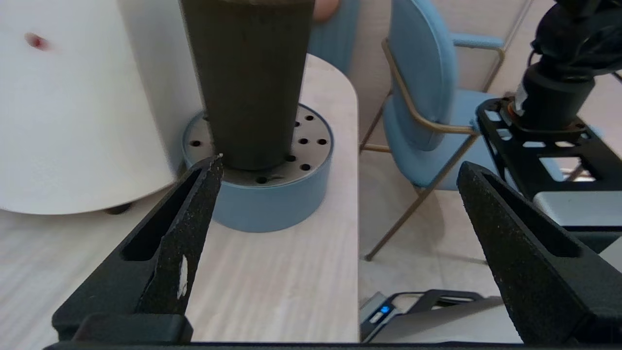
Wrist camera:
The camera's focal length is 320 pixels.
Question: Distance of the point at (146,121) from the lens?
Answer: Maybe 8.8 inches.

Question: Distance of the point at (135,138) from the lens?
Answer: Maybe 8.9 inches.

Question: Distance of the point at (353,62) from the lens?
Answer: Maybe 48.9 inches.

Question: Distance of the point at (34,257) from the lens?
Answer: Maybe 9.0 inches.

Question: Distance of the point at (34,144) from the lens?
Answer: Maybe 8.1 inches.

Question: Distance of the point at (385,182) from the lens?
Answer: Maybe 54.3 inches.

